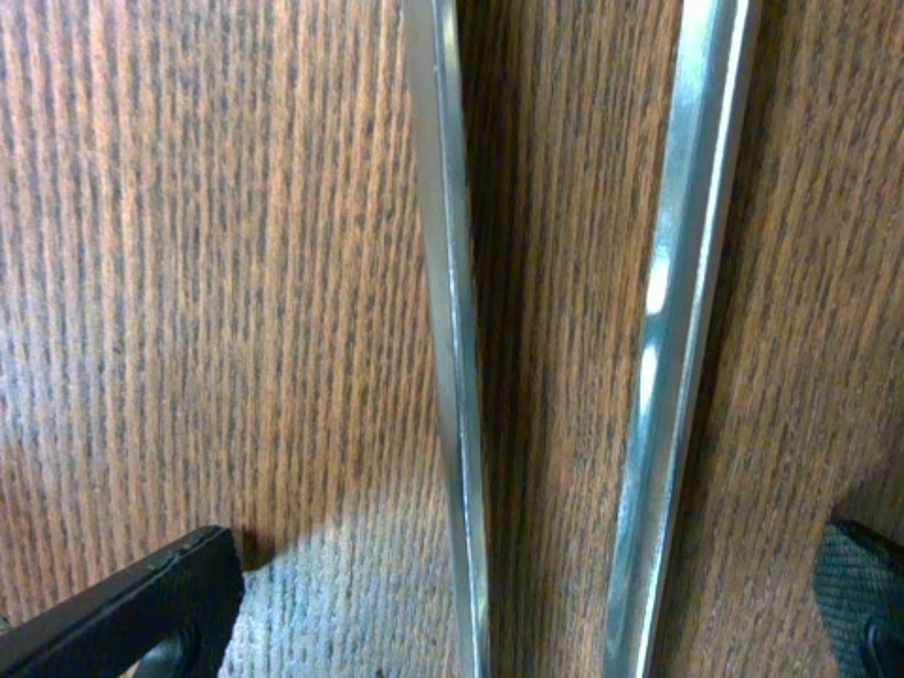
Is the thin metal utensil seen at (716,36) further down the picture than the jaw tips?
no
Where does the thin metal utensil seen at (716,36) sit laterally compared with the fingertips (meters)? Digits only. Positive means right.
+0.023
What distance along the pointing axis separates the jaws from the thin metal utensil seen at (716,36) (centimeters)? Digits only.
1.2
